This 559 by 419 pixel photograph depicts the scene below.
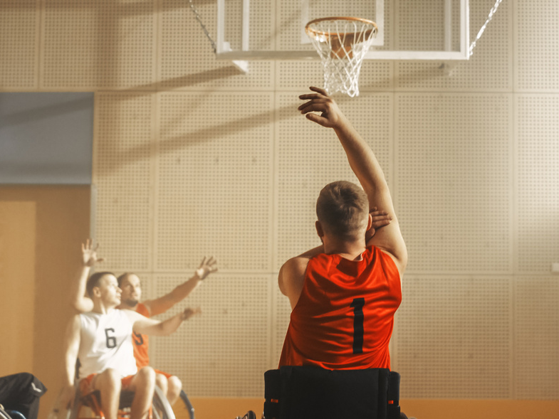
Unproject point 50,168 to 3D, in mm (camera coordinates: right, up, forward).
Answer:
(-1559, 272, 6064)

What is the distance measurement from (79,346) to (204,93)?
222cm

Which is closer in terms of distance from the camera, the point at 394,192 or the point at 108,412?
the point at 108,412

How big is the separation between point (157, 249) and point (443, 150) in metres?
2.07

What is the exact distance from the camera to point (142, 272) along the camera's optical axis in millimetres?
5912

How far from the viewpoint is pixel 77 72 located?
6.13m

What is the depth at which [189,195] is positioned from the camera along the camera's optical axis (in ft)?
19.5

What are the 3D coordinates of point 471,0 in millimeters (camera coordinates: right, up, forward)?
(1344, 1462, 5944)

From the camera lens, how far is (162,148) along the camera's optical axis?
19.7 ft

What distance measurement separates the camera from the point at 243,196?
592 centimetres

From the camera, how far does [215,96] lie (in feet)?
19.7

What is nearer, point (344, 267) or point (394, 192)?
point (344, 267)

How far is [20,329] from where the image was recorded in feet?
20.3

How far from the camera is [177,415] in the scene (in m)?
5.65

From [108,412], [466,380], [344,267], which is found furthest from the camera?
[466,380]

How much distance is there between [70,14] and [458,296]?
333 cm

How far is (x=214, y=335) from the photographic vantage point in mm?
5815

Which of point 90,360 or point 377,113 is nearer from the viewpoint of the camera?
point 90,360

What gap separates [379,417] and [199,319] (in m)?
3.69

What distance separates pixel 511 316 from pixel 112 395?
9.02ft

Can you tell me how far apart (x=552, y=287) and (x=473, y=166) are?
984 mm

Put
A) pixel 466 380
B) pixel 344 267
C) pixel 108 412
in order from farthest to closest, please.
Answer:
pixel 466 380 > pixel 108 412 > pixel 344 267

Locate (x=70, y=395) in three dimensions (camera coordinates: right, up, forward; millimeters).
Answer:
(-1042, -940, 4374)
